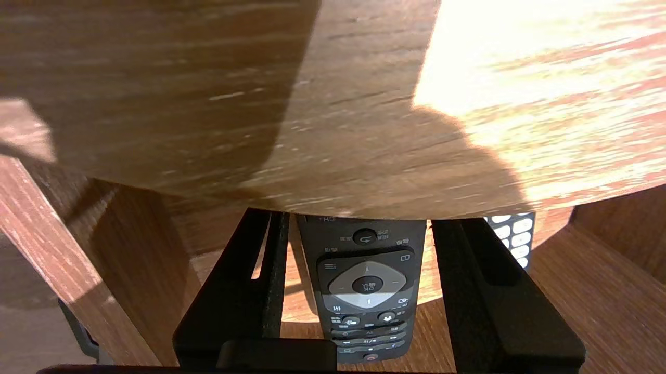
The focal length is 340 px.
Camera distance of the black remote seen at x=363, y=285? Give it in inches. about 4.3in
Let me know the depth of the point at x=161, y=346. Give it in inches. about 5.1in
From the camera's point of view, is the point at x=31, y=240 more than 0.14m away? no
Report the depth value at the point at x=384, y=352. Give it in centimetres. about 12.8cm
